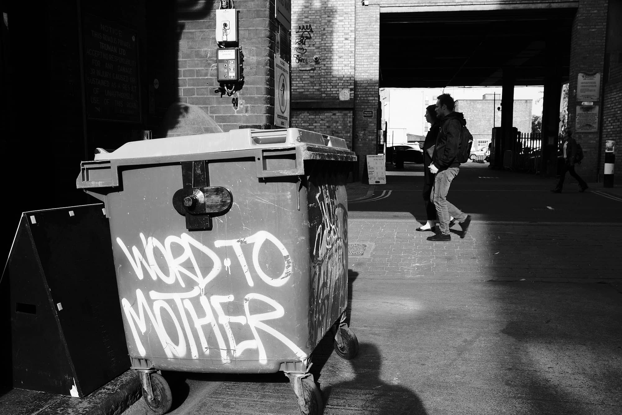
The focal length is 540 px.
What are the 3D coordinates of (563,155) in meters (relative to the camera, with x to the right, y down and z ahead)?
(6.82, -1.41, 14.62)

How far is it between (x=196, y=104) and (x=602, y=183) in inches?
619

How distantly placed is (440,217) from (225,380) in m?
4.59

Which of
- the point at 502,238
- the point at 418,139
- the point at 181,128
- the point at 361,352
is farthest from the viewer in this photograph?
the point at 418,139

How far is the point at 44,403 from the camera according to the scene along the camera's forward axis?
2965mm

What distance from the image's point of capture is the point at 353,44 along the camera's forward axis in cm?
1831

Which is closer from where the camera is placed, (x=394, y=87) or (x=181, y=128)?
(x=181, y=128)

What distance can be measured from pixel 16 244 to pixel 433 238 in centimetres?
562

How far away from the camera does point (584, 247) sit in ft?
23.1

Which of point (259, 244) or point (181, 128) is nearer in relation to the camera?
point (259, 244)

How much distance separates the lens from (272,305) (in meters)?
2.85

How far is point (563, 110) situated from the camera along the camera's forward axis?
204 ft

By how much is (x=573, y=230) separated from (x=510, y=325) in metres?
4.11

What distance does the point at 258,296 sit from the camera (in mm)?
2857

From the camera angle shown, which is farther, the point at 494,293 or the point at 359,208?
the point at 359,208

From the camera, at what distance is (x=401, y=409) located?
10.1ft

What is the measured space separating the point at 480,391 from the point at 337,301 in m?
1.02

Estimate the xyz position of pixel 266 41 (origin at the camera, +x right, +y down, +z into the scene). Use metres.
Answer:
(-0.45, -1.66, 5.44)

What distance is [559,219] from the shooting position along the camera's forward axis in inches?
366

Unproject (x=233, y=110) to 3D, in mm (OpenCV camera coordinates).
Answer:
(-803, -1003, 5578)

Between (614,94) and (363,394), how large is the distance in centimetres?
1739

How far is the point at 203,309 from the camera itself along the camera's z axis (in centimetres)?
294

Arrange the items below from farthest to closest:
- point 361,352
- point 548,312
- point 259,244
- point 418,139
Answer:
1. point 418,139
2. point 548,312
3. point 361,352
4. point 259,244
